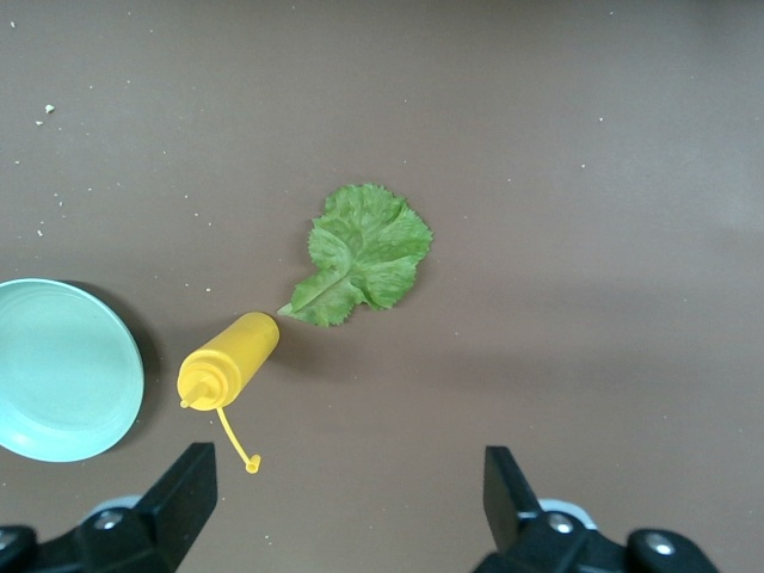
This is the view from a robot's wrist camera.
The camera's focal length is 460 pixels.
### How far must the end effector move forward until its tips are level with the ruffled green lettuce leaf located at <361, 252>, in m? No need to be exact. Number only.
0.31

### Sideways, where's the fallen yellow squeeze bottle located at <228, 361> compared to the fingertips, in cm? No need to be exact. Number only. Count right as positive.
-11

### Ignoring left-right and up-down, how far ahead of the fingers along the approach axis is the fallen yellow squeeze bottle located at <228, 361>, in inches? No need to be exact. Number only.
7

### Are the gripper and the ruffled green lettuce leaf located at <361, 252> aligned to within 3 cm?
No.

